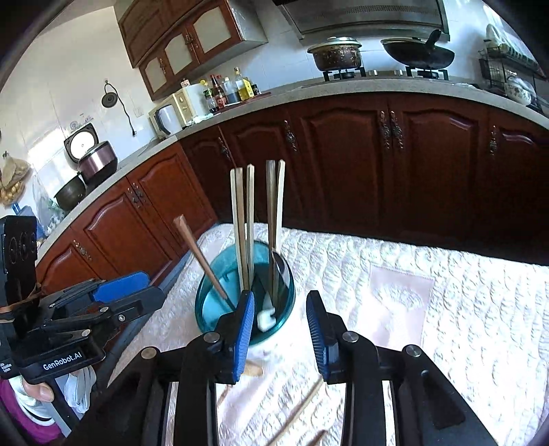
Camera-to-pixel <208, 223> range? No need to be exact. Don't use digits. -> one hundred fifty centimetres
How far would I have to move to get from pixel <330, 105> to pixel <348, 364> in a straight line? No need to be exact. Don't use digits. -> eighty-two centimetres
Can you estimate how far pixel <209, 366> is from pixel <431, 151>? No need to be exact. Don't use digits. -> eighty-six centimetres
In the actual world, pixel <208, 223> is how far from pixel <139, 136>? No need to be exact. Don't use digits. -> ninety-eight centimetres
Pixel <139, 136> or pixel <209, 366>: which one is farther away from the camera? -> pixel <139, 136>
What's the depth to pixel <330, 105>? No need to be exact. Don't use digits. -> sixty-five centimetres
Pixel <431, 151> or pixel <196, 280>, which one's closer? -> pixel <196, 280>
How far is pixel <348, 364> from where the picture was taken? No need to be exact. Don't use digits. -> seven centimetres
